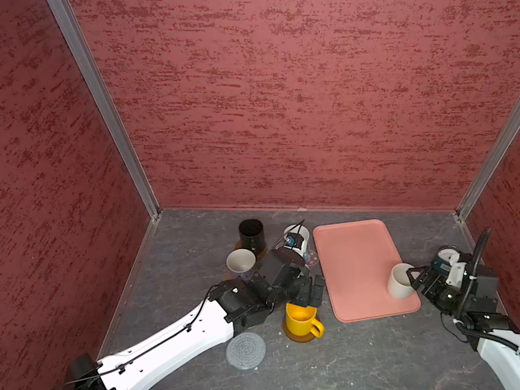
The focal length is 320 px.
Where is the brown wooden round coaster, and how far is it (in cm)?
(300, 338), 91.1 cm
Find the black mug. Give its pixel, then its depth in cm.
(251, 231), 104.0 cm
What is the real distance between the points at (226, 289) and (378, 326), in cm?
57.0
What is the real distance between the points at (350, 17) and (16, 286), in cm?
94.1
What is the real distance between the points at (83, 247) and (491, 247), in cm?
126.3
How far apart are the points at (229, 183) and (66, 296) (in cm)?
60.1
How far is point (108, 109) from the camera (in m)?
0.94
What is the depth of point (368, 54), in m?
0.82
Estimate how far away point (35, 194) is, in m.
0.70
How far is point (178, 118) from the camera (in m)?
0.98
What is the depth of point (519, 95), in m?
0.92
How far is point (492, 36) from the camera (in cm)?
80.8
